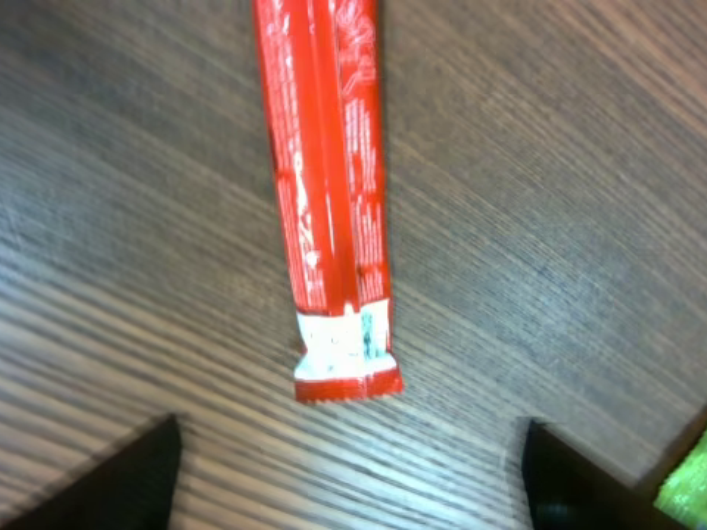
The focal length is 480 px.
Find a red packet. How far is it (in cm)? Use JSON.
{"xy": [317, 34], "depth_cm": 10.9}
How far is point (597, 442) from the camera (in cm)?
17.5
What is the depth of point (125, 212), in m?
0.130
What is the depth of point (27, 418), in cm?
14.7
